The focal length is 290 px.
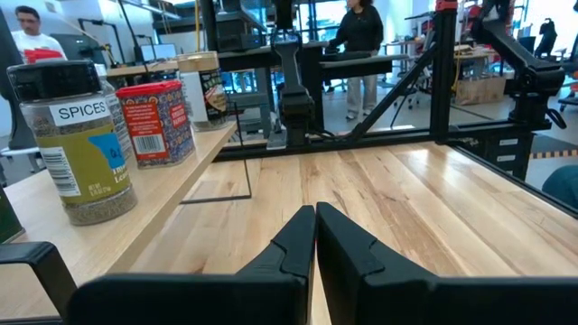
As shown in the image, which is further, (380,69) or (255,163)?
(380,69)

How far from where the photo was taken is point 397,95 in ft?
2.48

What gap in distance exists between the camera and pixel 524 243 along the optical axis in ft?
1.15

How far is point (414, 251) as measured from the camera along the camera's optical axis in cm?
35.3

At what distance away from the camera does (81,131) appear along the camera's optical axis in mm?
192

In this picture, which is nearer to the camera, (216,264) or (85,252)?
(85,252)

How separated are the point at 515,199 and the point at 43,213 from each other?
59.6cm

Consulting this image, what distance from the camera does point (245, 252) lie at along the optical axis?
39.0 cm

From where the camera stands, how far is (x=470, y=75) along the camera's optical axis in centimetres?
397.6

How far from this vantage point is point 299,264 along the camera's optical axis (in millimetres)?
62

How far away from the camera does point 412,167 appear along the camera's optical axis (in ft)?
2.06

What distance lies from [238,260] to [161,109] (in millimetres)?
206

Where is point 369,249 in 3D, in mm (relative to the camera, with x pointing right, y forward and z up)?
(19, 69, -20)

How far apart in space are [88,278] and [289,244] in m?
0.14

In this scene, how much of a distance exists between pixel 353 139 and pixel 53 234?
701mm

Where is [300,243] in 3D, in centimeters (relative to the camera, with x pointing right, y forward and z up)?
(0.2, 7.2, -1.9)

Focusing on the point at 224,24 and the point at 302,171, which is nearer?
the point at 302,171

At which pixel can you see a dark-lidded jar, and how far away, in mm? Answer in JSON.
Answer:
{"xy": [78, 143], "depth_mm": 192}
